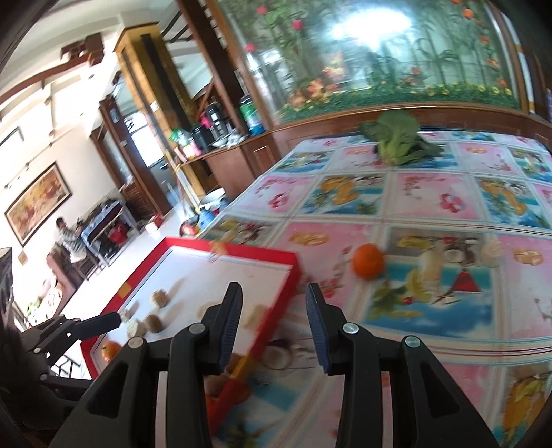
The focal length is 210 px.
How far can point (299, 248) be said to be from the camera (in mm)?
261

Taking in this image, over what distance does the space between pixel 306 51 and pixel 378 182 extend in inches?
45.99

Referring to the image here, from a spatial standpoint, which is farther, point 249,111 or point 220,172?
point 220,172

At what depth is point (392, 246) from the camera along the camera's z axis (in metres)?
0.202

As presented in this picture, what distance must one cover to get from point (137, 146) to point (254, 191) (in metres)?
3.567

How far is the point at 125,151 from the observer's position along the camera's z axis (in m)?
2.651

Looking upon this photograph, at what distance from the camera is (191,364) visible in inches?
2.16

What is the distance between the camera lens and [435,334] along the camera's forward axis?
0.377 ft

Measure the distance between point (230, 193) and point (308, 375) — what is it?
1727 mm

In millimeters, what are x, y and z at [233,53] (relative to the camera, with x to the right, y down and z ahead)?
(-273, -1221, 1044)

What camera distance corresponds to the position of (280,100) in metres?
1.234

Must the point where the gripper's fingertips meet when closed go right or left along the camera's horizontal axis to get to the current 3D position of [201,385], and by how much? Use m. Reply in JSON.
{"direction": "left", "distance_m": 0.023}

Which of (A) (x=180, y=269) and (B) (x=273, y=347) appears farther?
(A) (x=180, y=269)

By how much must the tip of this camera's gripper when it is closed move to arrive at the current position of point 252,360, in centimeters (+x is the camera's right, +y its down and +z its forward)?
(-1.8, 6.6, 1.8)

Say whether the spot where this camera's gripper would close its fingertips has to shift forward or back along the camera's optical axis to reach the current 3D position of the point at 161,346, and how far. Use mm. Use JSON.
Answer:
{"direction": "back", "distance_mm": 66}

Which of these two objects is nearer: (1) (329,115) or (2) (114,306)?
(2) (114,306)

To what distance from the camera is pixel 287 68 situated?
3.426 feet

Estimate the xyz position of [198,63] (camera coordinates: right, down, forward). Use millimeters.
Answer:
(-1687, -3787, 3391)

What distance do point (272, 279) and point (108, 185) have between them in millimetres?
4968

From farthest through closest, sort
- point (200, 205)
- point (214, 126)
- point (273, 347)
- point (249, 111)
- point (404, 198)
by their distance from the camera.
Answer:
point (200, 205) > point (214, 126) > point (249, 111) > point (404, 198) > point (273, 347)

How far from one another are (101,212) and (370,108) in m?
3.918

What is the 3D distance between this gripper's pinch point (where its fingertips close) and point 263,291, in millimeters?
97

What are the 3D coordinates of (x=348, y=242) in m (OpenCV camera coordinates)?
(0.086, 0.011, 0.236)

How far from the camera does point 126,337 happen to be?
0.705 ft

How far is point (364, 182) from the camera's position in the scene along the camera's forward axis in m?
0.324

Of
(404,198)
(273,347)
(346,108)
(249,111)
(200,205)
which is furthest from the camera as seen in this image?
(200,205)

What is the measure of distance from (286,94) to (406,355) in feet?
4.843
